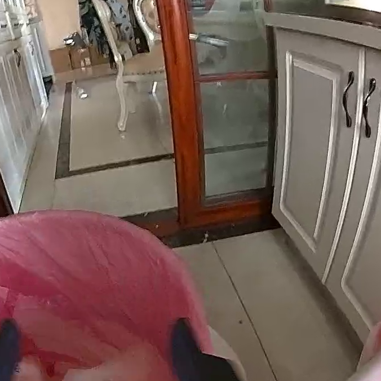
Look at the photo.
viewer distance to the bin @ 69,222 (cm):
26
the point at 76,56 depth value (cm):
489
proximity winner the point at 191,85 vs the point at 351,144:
point at 351,144
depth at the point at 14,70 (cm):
189
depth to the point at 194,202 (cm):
131
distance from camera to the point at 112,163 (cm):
197
